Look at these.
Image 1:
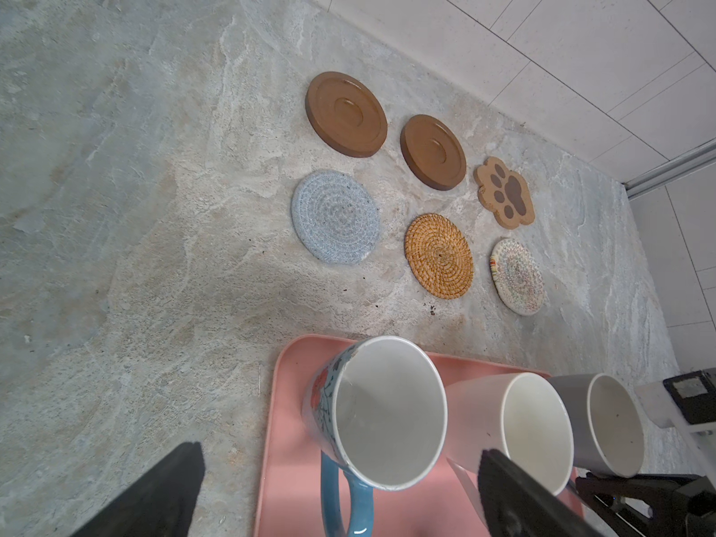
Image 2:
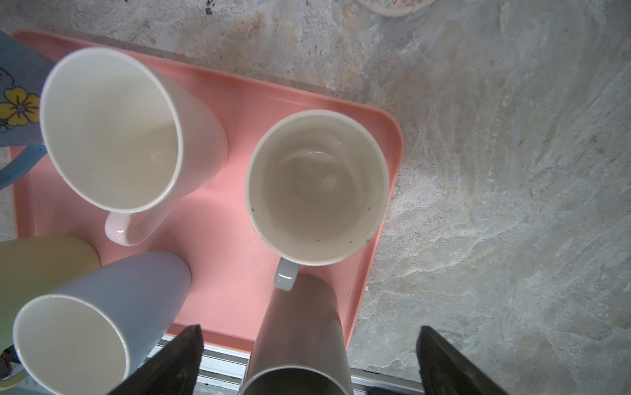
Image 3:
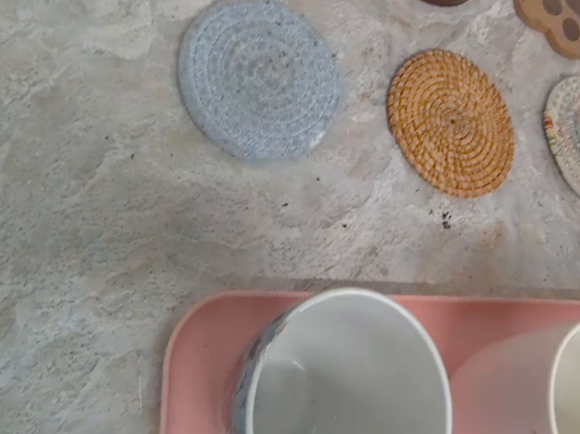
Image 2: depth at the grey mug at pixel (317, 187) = 22.0 cm
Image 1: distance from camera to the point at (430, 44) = 52.1 cm
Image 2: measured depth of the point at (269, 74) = 20.9 cm
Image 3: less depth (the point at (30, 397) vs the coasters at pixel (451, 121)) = the point at (30, 397)
